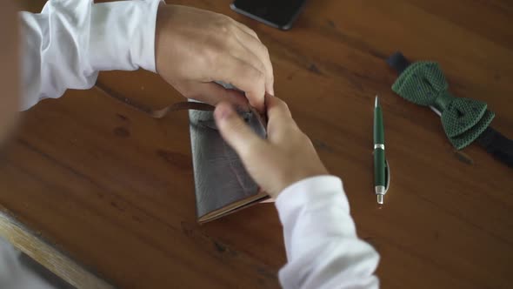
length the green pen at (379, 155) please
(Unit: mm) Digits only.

133

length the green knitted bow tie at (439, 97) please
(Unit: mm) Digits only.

129

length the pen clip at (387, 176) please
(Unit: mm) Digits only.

40

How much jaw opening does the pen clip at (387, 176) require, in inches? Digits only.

0.2

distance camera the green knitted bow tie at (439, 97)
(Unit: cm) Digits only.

95.5

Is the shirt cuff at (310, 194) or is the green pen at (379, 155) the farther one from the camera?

green pen

